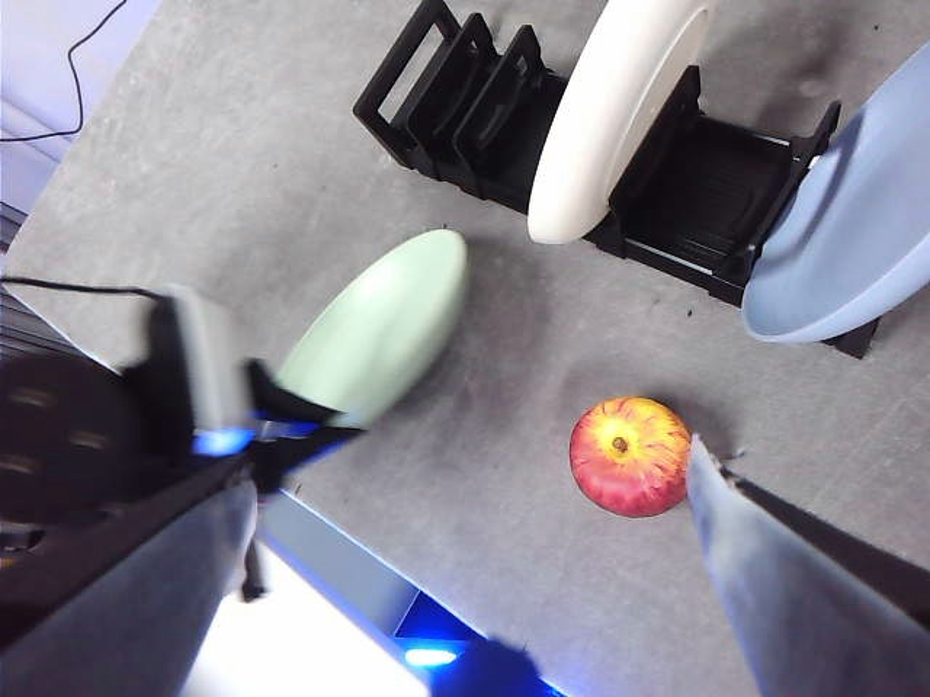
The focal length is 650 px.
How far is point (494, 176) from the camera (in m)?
0.536
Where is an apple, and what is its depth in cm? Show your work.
Location: (631, 443)
Edges: (629, 397), (629, 516)
Span in the image = 516 - 397 = 119 px
Actual span ≈ 6.9 cm
Distance from the camera = focal length × actual span / span in the image = 650 × 6.9 / 119 = 37.7 cm
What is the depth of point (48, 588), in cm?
7.9
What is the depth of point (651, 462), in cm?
36.8
